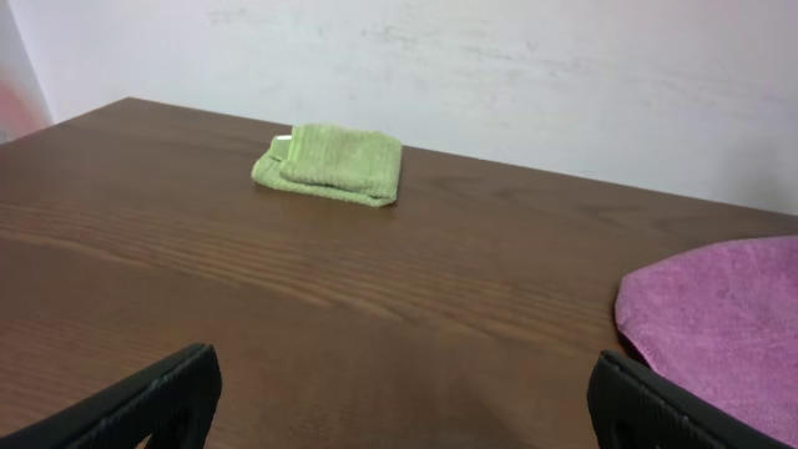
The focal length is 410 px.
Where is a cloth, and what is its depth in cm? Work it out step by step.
Pixel: (337, 162)
Endpoints: (268, 150), (397, 173)
Size in pixels = √((397 - 268)² + (173 - 150)²) = 131 px
Actual size ≈ 15.9 cm
Depth = focal length × actual size / size in pixels = 410 × 15.9 / 131 = 49.8 cm
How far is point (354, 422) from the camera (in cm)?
25.1
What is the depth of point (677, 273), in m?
0.38
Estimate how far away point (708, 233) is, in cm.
50.7
